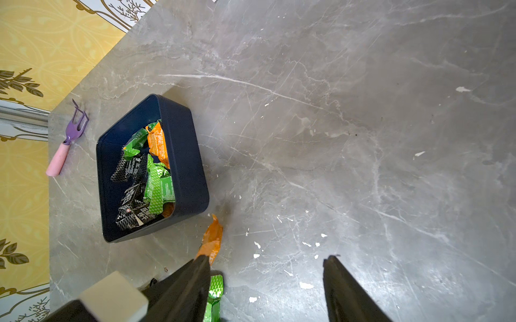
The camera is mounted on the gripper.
> How much further along its pointing direction must the tool tip go to reach the level of the dark navy shallow storage box at x=181, y=164?
A: 28.7 centimetres
B: 81.5 centimetres
C: 17.0 centimetres
D: 48.3 centimetres
C
> Determine if the end effector, advanced 5 centimetres along its pointing direction, would still be short of the orange packet at x=210, y=247.
A: Yes
B: No
A
> Please estimate the fingertips' distance from the green packet at x=137, y=141.
A: 35.0 centimetres
B: 56.0 centimetres
A
> Say whether the arm needs to shift left or right to align with the dark navy shallow storage box at x=181, y=164.
A: left
B: right
A
